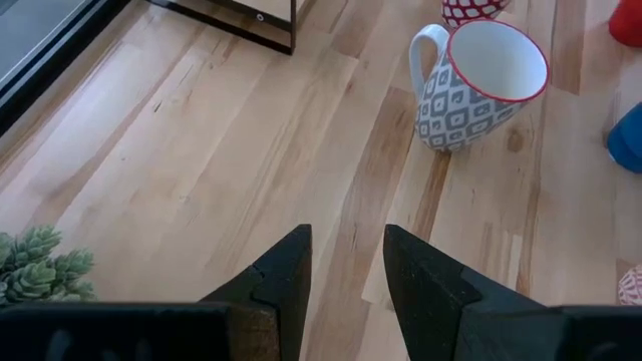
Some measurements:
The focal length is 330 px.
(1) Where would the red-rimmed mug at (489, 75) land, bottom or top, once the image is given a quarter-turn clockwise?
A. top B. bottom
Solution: B
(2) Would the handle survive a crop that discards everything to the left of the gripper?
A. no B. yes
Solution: B
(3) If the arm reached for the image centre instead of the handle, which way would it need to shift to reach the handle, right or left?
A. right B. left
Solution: A
